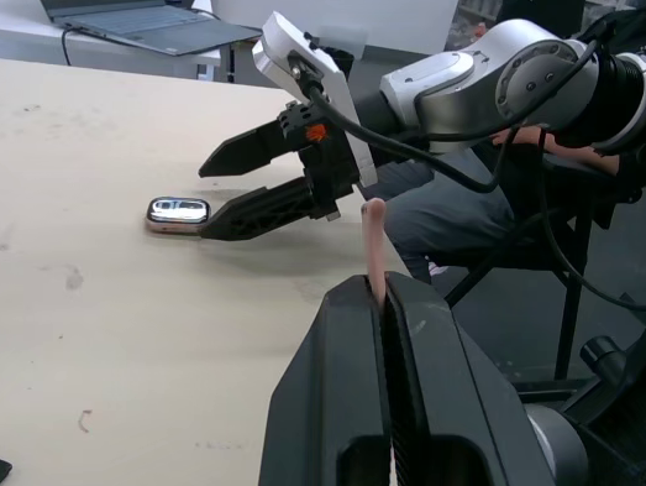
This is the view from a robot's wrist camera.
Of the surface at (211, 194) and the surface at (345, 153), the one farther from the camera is the surface at (211, 194).
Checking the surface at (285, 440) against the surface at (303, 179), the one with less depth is the surface at (285, 440).
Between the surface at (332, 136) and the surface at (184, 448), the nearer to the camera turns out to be the surface at (184, 448).
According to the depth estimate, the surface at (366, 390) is 0.06 m from the camera.
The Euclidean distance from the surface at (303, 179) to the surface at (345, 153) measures 0.03 m.
